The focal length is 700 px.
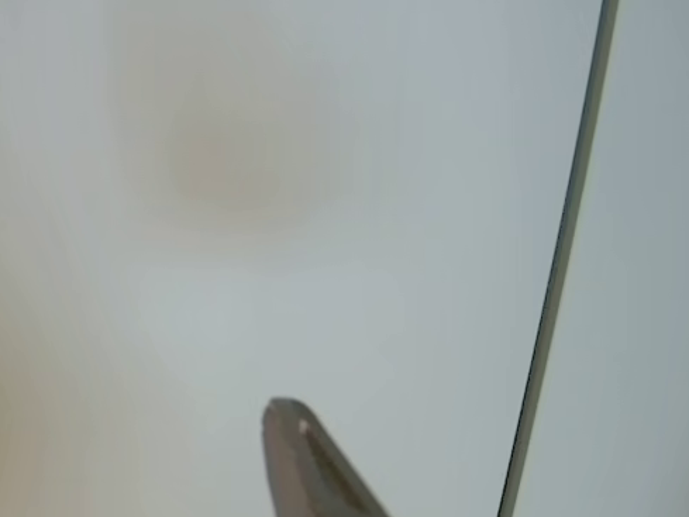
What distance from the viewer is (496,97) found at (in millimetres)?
432

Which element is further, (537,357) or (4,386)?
(537,357)

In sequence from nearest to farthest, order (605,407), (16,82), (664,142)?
(16,82), (664,142), (605,407)

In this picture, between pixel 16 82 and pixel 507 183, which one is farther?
pixel 507 183

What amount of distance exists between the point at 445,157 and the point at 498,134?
0.03m

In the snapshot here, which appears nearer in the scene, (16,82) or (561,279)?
(16,82)

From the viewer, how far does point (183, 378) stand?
1.479ft

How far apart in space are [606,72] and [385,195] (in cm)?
13.1

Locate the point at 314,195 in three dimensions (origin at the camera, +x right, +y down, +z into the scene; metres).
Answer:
(-0.019, -0.037, 0.425)

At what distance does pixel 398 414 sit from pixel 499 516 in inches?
5.78

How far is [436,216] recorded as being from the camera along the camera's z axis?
0.45 metres

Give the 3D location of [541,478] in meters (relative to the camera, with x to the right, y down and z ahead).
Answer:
(0.143, 0.167, 0.568)

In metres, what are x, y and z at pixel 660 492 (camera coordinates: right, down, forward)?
(0.234, 0.181, 0.601)

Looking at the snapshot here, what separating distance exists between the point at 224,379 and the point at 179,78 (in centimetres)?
19.9

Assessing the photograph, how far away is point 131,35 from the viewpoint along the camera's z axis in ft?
1.18

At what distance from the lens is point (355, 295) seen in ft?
1.51

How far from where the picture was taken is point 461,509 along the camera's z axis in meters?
0.56

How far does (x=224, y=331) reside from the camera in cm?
44.4

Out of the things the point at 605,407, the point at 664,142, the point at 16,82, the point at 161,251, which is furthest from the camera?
the point at 605,407

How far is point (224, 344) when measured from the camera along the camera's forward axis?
0.45 meters

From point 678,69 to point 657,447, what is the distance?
0.28 m

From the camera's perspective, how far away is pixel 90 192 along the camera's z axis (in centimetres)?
38.3

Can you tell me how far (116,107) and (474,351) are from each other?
0.28 m
